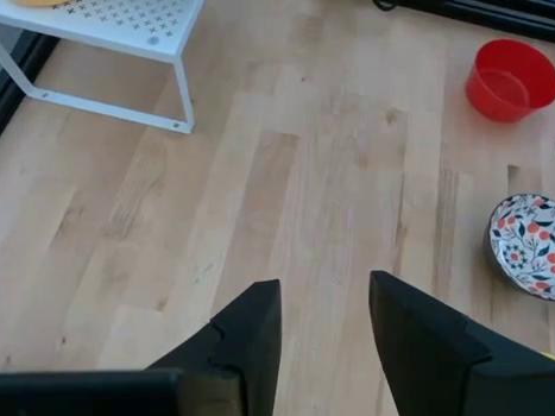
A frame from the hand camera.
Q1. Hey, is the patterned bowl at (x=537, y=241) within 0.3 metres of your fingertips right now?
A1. no

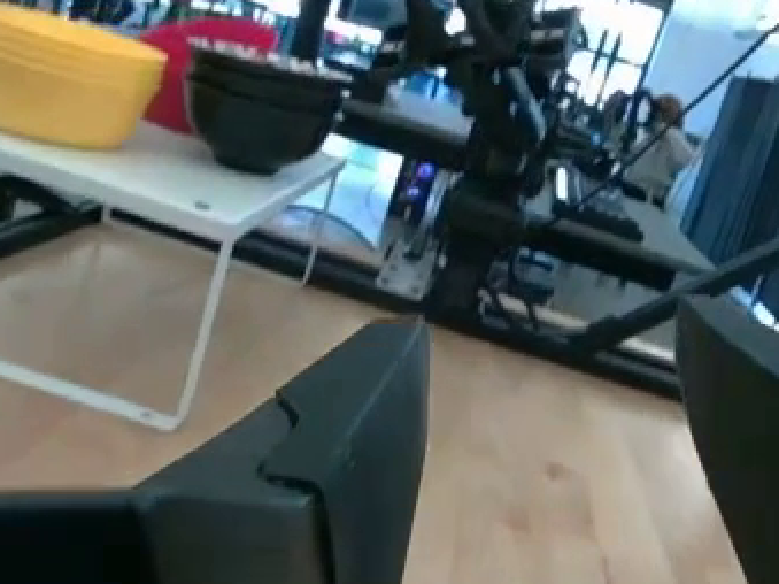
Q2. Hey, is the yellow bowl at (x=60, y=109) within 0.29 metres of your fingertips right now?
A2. no

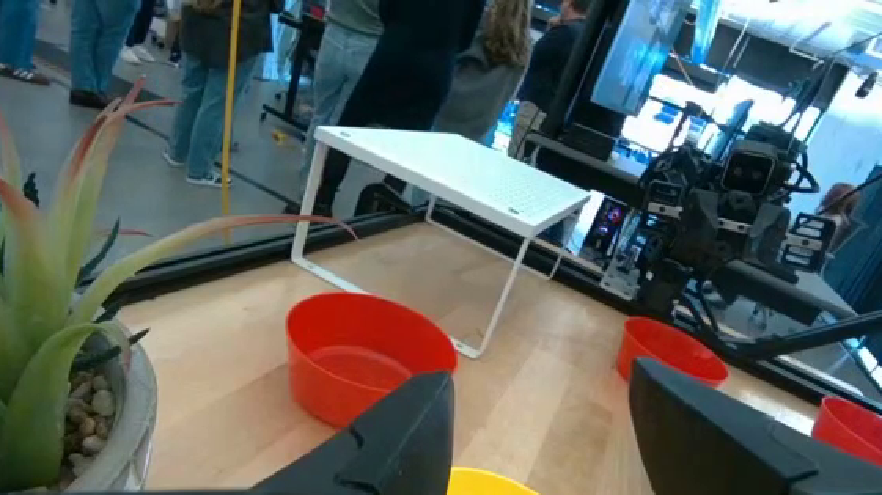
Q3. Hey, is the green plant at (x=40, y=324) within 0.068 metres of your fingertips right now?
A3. no

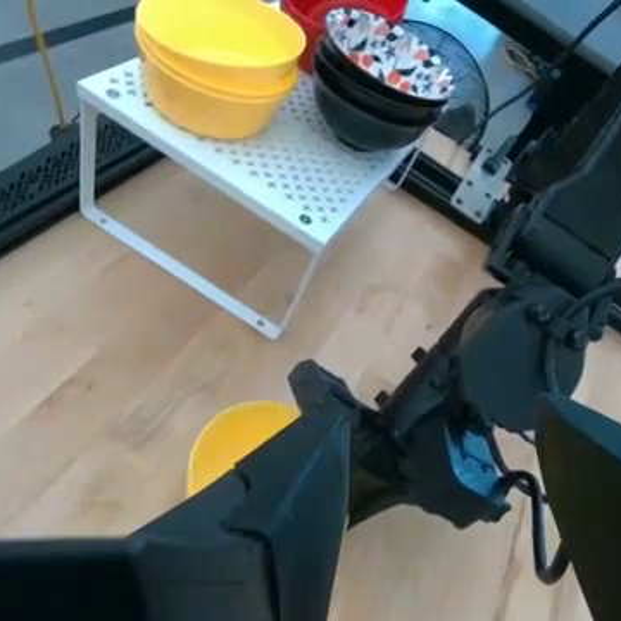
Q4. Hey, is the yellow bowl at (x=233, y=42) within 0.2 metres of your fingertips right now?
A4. no

